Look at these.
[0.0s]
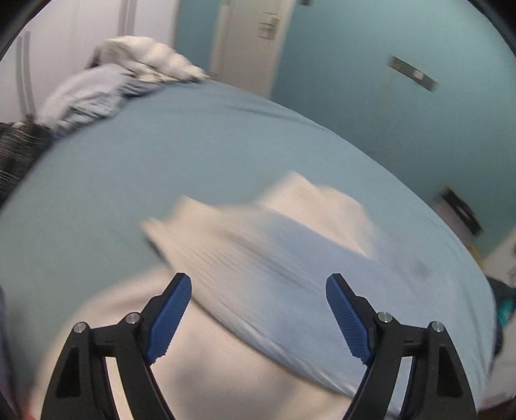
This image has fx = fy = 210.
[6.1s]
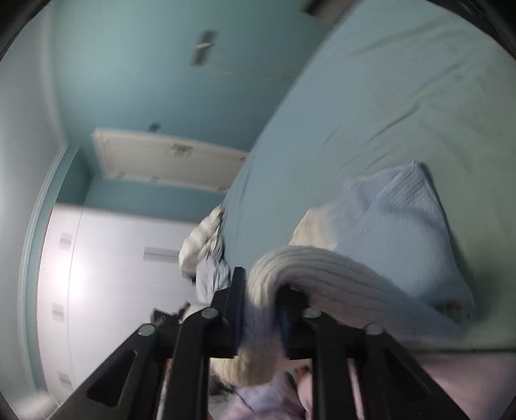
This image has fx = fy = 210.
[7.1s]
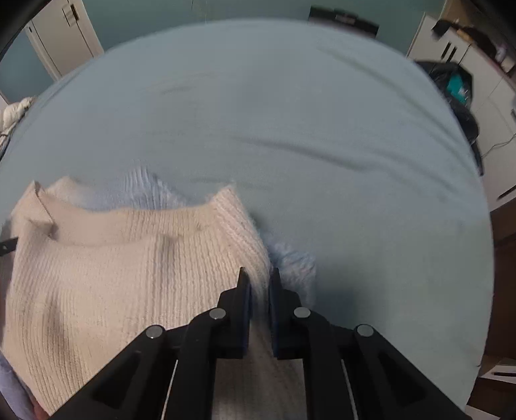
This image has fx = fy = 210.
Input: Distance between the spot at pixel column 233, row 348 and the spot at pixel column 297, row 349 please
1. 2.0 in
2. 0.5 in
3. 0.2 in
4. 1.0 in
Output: 4
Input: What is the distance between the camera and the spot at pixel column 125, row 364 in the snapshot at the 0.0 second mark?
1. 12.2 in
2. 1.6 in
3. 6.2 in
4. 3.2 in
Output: 2
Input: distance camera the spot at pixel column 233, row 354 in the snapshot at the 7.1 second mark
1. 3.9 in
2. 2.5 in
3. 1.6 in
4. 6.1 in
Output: 2
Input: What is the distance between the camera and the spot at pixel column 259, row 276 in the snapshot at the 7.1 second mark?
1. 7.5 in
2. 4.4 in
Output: 2
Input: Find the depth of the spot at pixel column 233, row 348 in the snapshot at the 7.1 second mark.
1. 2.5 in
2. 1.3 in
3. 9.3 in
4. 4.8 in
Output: 1
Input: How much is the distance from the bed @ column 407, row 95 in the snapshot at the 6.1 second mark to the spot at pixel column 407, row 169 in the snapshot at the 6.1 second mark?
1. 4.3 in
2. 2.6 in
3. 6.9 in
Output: 3
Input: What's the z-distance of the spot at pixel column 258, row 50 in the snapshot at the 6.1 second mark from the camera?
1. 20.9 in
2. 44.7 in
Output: 2
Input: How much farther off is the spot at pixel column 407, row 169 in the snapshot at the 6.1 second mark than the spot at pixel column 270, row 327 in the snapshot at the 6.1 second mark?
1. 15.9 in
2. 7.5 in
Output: 2
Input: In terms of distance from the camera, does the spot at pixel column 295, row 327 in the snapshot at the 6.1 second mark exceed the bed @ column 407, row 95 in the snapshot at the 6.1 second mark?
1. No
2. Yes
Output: 1
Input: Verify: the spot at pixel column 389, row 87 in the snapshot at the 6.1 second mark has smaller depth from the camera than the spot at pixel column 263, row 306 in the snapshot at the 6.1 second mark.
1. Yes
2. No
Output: 2
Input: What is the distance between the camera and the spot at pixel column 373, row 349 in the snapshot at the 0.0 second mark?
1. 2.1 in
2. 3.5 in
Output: 1
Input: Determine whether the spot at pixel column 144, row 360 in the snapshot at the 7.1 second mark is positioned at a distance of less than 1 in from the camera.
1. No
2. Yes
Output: 1
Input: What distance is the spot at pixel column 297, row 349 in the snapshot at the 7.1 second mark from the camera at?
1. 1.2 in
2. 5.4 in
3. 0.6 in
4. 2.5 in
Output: 4
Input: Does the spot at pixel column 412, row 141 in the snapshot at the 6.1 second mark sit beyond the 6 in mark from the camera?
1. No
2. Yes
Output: 2
